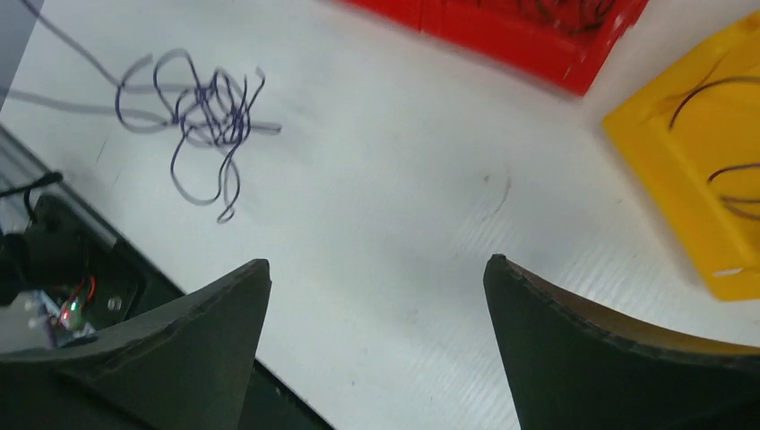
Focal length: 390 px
> For moving the red plastic bin at pixel column 505, row 29 to the yellow bin at pixel column 711, row 208, state the direction in the image: up or down. Format: JSON
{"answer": "down"}
> From the camera's view, does the yellow bin at pixel column 711, row 208 sit left or right of the gripper? Format: JSON
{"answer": "right"}
> In terms of the image's left and right, which way does the red plastic bin at pixel column 505, row 29 go to reach the yellow bin at pixel column 711, row 208? Format: JSON
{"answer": "right"}
> moving the gripper 7 cm forward: do the fingertips end up short of the yellow bin at pixel column 711, row 208? Format: JSON
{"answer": false}
